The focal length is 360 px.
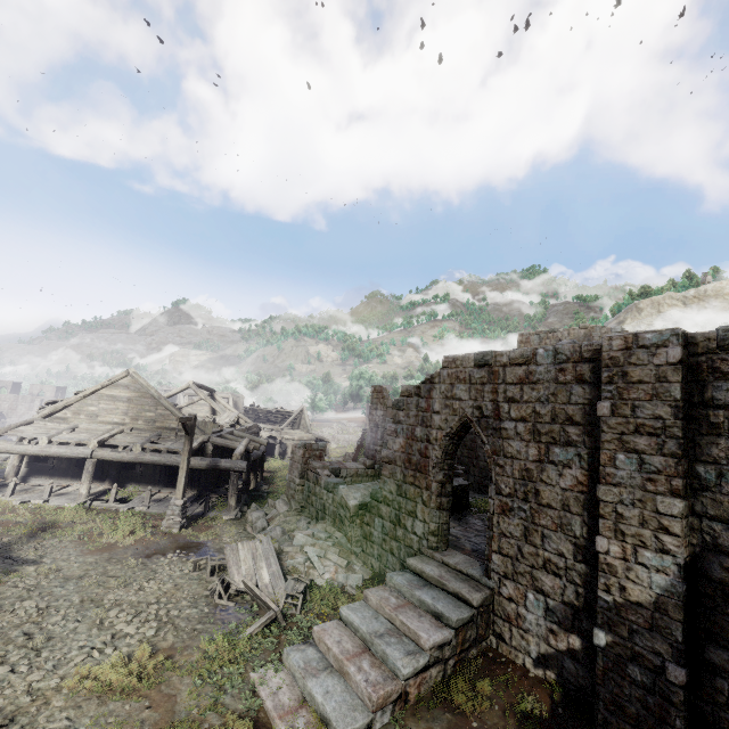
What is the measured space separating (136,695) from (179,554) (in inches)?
259

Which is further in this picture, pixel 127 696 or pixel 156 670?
pixel 156 670

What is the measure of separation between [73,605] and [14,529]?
6.85m

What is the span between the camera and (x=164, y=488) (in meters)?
19.4

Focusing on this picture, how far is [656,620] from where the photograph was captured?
6270mm

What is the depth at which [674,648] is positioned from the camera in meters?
6.03

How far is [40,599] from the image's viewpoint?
9.53 metres

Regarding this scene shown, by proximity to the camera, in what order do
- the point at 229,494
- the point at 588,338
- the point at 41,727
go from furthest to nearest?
the point at 588,338, the point at 229,494, the point at 41,727

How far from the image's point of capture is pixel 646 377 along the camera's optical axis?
693 centimetres

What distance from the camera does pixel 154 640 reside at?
8.44 meters

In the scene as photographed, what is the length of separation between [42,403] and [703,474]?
79.2 meters

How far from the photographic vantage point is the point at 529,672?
805 centimetres

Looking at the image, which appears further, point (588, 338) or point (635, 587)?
point (588, 338)

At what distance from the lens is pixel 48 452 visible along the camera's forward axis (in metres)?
16.9

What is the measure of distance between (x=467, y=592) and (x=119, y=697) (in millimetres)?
7362

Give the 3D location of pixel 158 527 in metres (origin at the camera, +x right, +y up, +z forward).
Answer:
(-8.57, -6.81, 15.19)

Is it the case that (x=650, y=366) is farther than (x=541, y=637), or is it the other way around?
(x=541, y=637)

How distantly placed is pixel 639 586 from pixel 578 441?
2.74m

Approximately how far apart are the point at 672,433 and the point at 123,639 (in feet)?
40.3

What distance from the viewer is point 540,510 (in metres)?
8.48

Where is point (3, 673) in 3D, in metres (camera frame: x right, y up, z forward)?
(-7.00, -6.00, 7.07)

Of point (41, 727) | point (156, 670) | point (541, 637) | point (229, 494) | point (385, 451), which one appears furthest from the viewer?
point (229, 494)

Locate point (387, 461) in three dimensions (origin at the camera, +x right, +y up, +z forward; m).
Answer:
(0.83, -3.44, 12.88)
